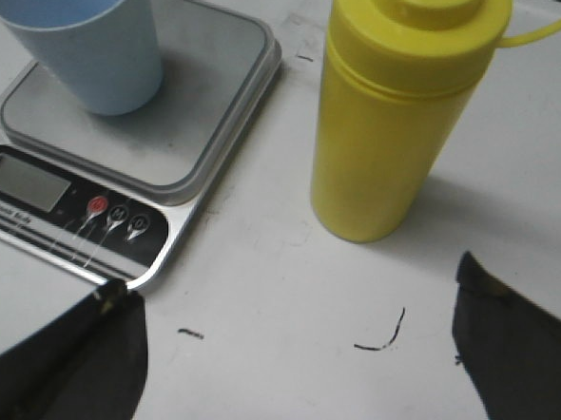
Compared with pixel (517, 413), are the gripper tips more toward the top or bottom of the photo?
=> The gripper tips are closer to the top edge than pixel (517, 413).
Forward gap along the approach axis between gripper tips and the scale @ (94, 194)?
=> The scale is 16.5 centimeters ahead.
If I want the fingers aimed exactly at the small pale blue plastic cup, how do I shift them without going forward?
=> Move the gripper 8.8 centimeters to the left and 6.5 centimeters up.
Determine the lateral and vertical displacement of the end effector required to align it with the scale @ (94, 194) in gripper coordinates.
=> To line the gripper up with the scale @ (94, 194) in its own frame, it should move 12.1 centimeters to the left and 3.6 centimeters down.
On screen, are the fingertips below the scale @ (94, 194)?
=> Yes.
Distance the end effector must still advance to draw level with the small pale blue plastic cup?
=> 13.3 centimeters from the fingertips.
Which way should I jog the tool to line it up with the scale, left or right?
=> My answer: left.
